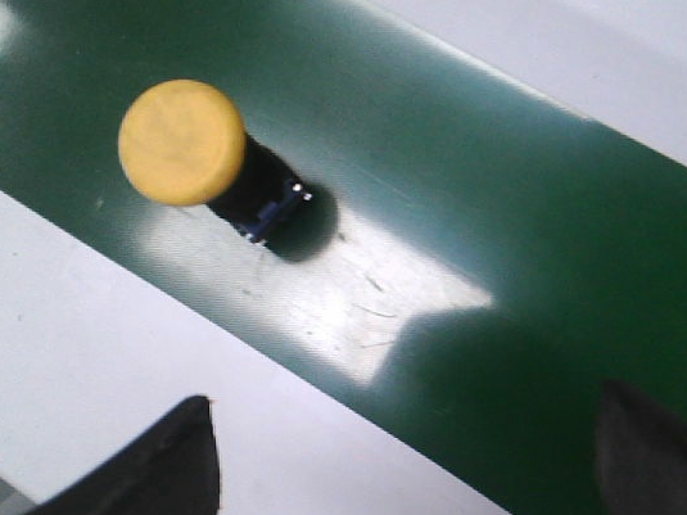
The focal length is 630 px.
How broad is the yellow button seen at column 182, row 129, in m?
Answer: around 0.035 m
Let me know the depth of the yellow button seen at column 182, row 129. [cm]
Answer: around 17.2 cm
